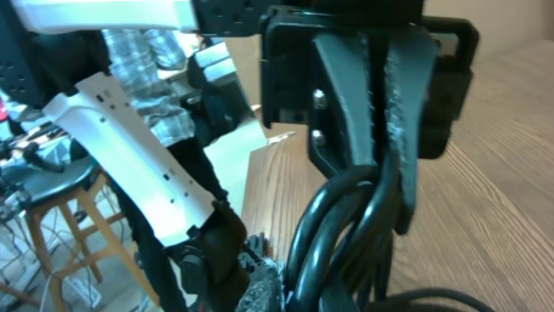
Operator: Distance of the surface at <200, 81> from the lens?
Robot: The surface at <200, 81> sits about 1.581 meters away.
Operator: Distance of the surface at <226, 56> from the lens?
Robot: The surface at <226, 56> sits about 1.543 meters away.
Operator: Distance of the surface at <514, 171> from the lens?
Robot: The surface at <514, 171> sits about 0.566 meters away.
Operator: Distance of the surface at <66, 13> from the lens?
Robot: The surface at <66, 13> sits about 0.335 meters away.
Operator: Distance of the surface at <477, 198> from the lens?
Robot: The surface at <477, 198> sits about 0.552 meters away.
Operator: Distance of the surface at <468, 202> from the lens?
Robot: The surface at <468, 202> sits about 0.552 meters away.
